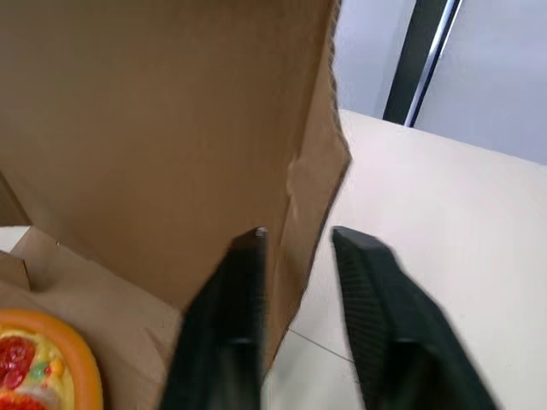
3D dist pixel (110, 361) to pixel (425, 48) = 68 cm
line length pixel (392, 91) to pixel (37, 245) = 65 cm
pixel (393, 260) observed depth = 7 cm
pixel (37, 245) observed depth = 27 cm
depth to pixel (162, 348) = 21 cm
pixel (260, 367) z-depth = 6 cm
pixel (425, 48) distance to camera = 62 cm
